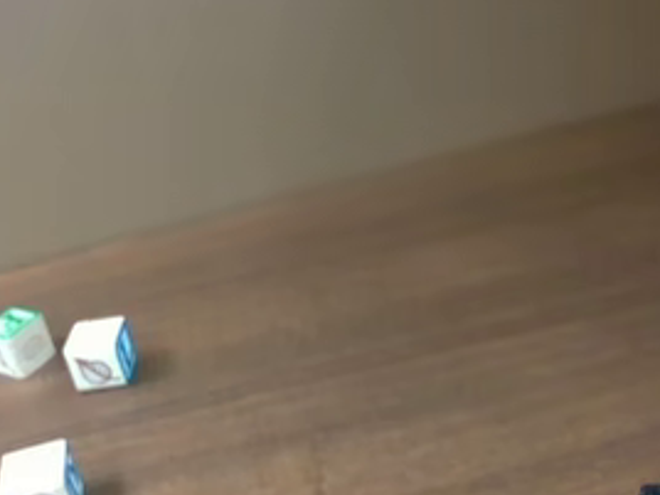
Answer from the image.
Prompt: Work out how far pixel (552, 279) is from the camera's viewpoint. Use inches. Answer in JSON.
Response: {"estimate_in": 19.3}

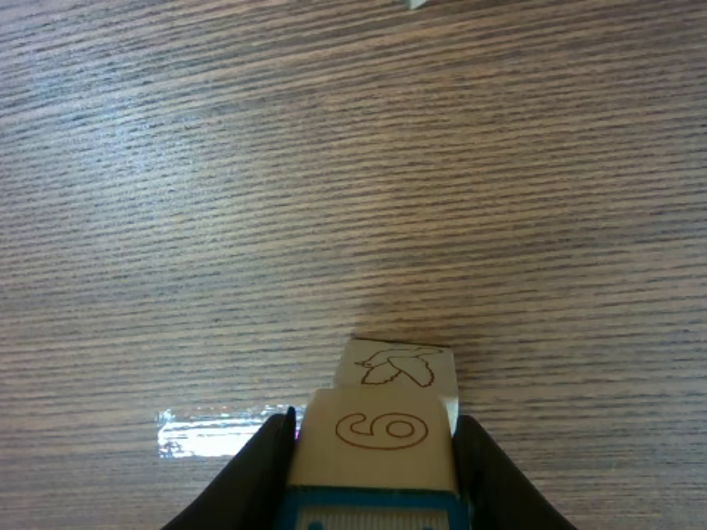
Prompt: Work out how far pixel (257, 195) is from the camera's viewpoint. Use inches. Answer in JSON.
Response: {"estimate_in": 5.3}

